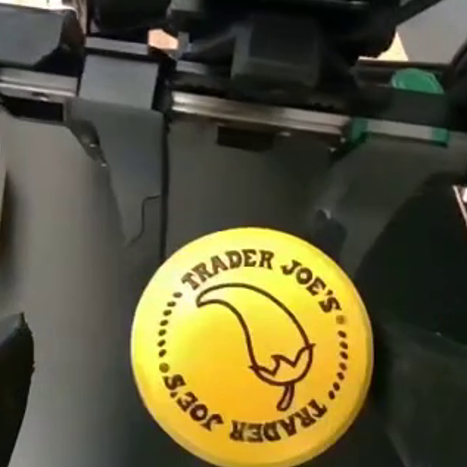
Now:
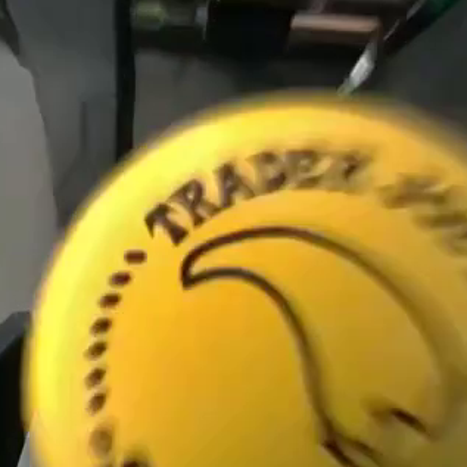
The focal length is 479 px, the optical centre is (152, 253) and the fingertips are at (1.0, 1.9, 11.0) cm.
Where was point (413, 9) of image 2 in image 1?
[342, 139]
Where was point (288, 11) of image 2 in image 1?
[268, 134]
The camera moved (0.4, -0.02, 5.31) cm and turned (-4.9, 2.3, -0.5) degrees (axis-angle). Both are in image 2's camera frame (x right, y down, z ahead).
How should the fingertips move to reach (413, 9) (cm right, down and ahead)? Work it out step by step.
Same point in image 1: (342, 139)
Lens distortion: small
Without the rotation = (342, 139) rotated by (4.9, -2.3, 0.5) degrees = (326, 98)
Shift in y = 98 − 9 = 89 px
Pixels from centre = 98 − 253 = -155 px
Depth = (focal length × move down − pixels from centre × move ahead) ÷ shift = (479 × (-0.02) − (-155) × 5.31) ÷ 89 = (-9.58 − (-823.05)) ÷ 89 = 813.47 ÷ 89 = 9.1 cm
Right of the camera = (x − centre x) × depth ÷ focal length = (413 − 152) × 9.1 ÷ 479 = 5.0 cm
Down from the camera = (y − centre y) × depth ÷ focal length = (9 − 253) × 9.1 ÷ 479 = -4.6 cm
From the fingertips = (right, down, depth) − fingertips = (5.0, -4.6, 9.1) − (1.0, 1.9, 11.0) = (4.0, -6.5, -1.9) cm
Would closing now pinch that exact spot? no
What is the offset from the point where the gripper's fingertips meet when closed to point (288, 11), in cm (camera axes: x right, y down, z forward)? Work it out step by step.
Same point in image 1: (268, 134)
Lens distortion: small
Without the rotation = (268, 134) rotated by (4.9, -2.3, 0.5) degrees = (252, 92)
Shift in y = 92 − 11 = 81 px
Pixels from centre = 92 − 253 = -161 px
Depth = (focal length × move down − pixels from centre × move ahead) ÷ shift = (479 × (-0.02) − (-161) × 5.31) ÷ 81 = (-9.58 − (-854.91)) ÷ 81 = 845.33 ÷ 81 = 10.4 cm
Right of the camera = (x − centre x) × depth ÷ focal length = (288 − 152) × 10.4 ÷ 479 = 3.0 cm
Down from the camera = (y − centre y) × depth ÷ focal length = (11 − 253) × 10.4 ÷ 479 = -5.3 cm
From the fingertips = (right, down, depth) − fingertips = (3.0, -5.3, 10.4) − (1.0, 1.9, 11.0) = (2.0, -7.2, -0.6) cm
Would closing now pinch that exact spot? no
